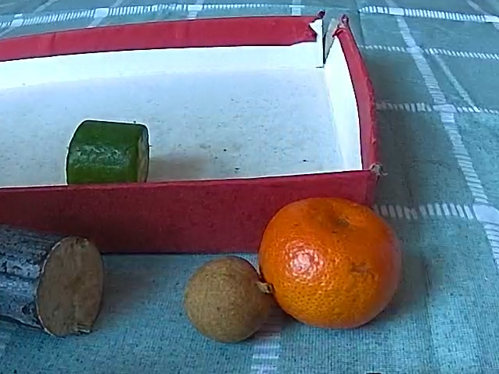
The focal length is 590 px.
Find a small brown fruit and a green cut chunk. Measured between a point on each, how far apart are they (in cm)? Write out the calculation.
Small brown fruit: pixel (225, 295), depth ~ 16.7 cm
Green cut chunk: pixel (104, 151), depth ~ 22.9 cm
Offset across the image ~ 6.8 cm
Depth offset = 22.9 - 16.7 = 6.2 cm
Total distance = sqrt(offset across the image**2 + depth offset**2) = sqrt(6.8**2 + 6.2**2) = 9.2 cm
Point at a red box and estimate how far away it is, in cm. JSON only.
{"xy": [264, 101], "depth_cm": 31.0}
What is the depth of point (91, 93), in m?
0.338
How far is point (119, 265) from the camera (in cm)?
21.3
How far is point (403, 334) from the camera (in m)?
0.174
